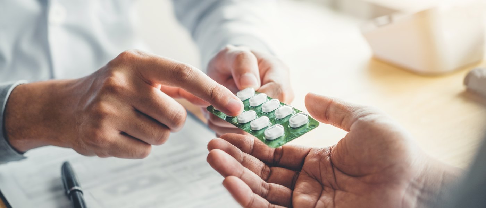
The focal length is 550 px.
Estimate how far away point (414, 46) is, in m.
0.588
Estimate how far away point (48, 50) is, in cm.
58.4
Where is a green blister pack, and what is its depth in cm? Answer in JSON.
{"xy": [268, 118], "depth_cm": 42.5}
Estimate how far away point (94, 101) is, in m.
0.427
